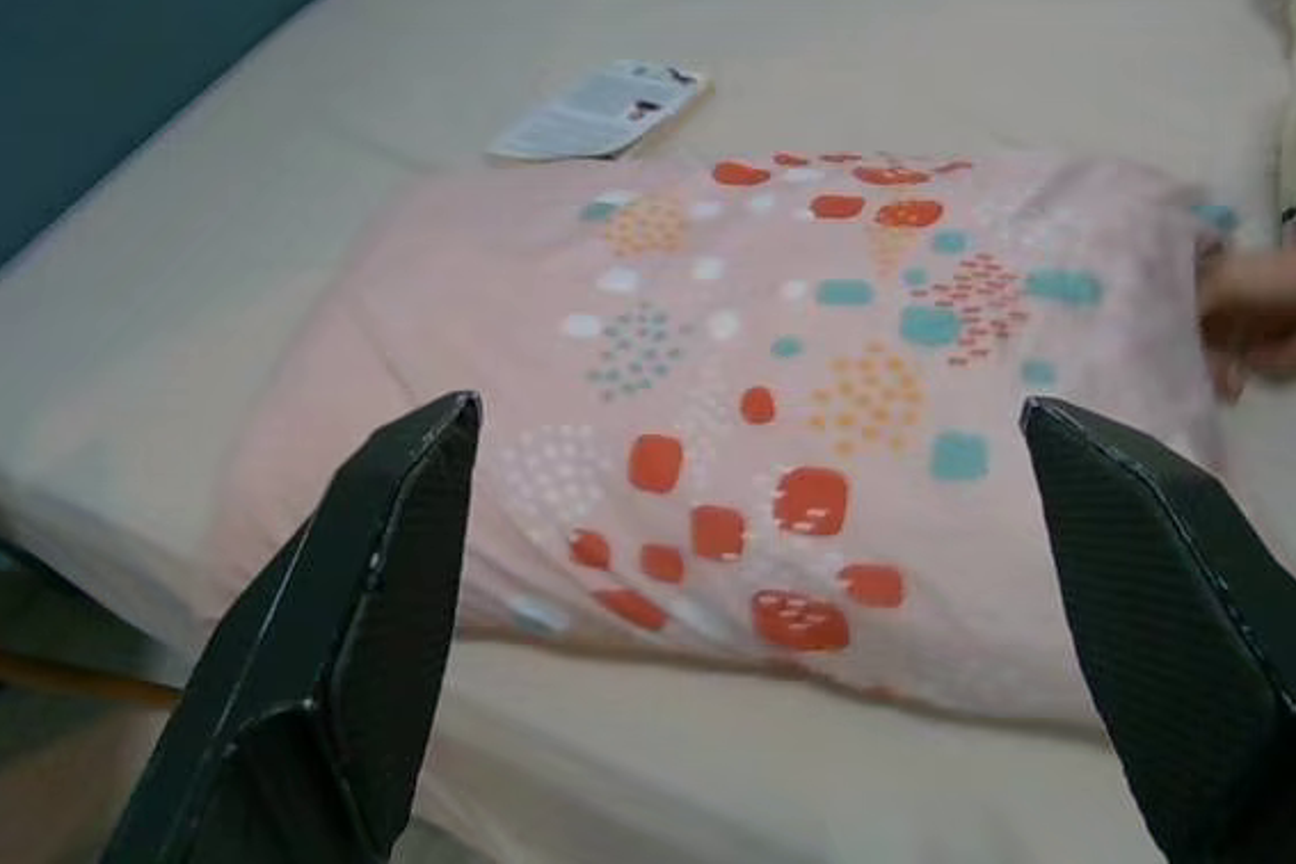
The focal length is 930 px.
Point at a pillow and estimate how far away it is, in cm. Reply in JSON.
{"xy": [753, 373], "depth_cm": 48.3}
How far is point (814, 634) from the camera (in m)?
0.446
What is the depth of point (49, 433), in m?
0.831
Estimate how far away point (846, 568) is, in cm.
43.5
